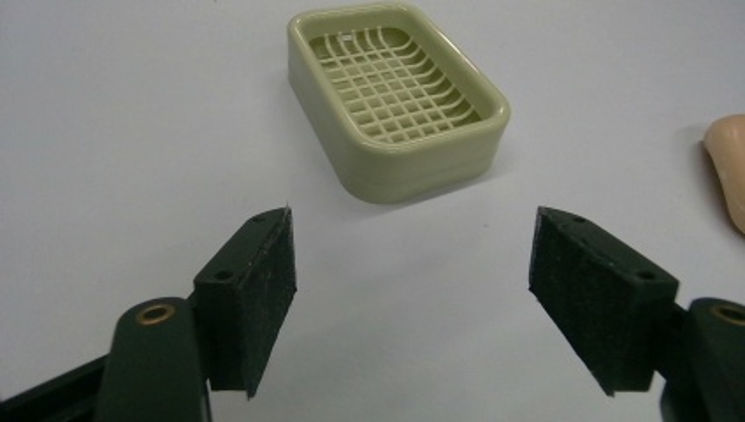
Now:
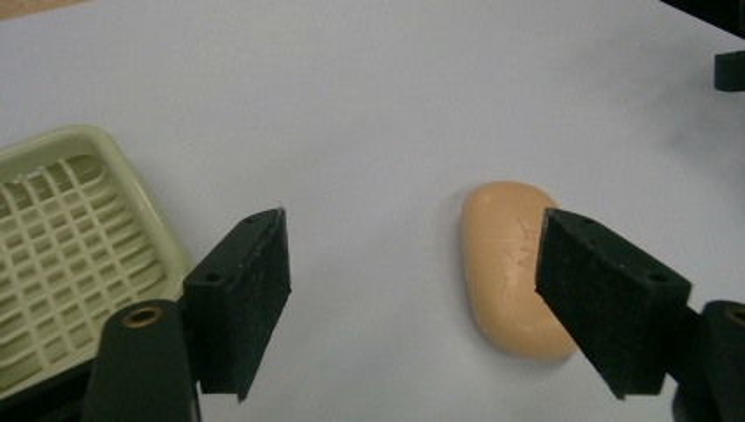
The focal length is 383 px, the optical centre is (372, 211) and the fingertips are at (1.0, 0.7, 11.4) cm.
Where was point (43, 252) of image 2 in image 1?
[360, 85]
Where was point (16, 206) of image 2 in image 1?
[335, 54]
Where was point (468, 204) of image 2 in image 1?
[713, 135]
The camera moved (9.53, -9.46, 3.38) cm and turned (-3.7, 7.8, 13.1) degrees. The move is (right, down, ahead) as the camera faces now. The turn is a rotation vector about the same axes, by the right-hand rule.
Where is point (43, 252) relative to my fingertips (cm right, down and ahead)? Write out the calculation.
Match in image 1: (360, 85)
Lens distortion: small
Without the rotation = (360, 85) rotated by (3.7, -7.8, -13.1) degrees = (274, 67)
Parallax in x = 274 - 43 = 231 px
Pixels from centre = 274 - 372 = -98 px
Depth = (focal length * move right - pixels from centre * move ahead) / parallax = (383 * 9.53 - (-98) * 3.38) / 231 = (3649.99 - (-331.24)) / 231 = 3981.23 / 231 = 17.2 cm
Right of the camera: about -15.0 cm
Down from the camera: about 1.9 cm
Offset = (right, down, depth) - fingertips = (-15.0, 1.9, 17.2) - (1.0, 0.7, 11.4) = (-16.0, 1.2, 5.8) cm
Between the fingers? no
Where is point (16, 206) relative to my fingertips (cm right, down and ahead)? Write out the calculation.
Match in image 1: (335, 54)
Lens distortion: small
Without the rotation = (335, 54) rotated by (3.7, -7.8, -13.1) degrees = (240, 39)
Parallax in x = 240 - 16 = 224 px
Pixels from centre = 240 - 372 = -132 px
Depth = (focal length * move right - pixels from centre * move ahead) / parallax = (383 * 9.53 - (-132) * 3.38) / 224 = (3649.99 - (-446.16)) / 224 = 4096.15 / 224 = 18.3 cm
Right of the camera: about -17.2 cm
Down from the camera: about -0.2 cm
Offset = (right, down, depth) - fingertips = (-17.2, -0.2, 18.3) - (1.0, 0.7, 11.4) = (-18.2, -0.9, 6.9) cm
Between the fingers? no
